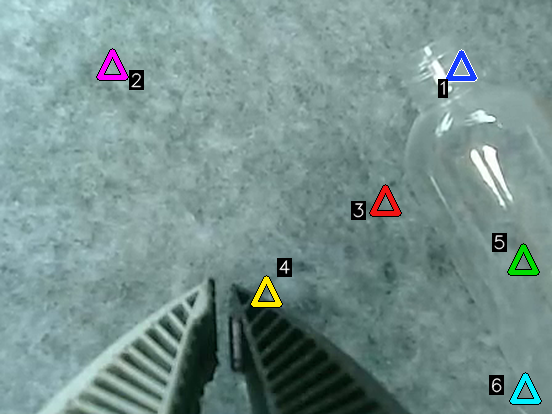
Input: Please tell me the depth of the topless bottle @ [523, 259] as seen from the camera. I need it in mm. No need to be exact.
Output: 165 mm
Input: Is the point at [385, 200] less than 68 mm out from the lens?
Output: nope
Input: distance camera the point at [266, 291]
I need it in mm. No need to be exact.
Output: 145 mm
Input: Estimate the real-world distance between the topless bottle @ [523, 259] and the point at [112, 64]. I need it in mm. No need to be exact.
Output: 128 mm
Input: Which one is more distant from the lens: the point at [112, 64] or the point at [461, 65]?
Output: the point at [461, 65]
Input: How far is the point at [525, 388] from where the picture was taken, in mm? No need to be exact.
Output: 157 mm
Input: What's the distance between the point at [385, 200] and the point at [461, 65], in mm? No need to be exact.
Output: 50 mm
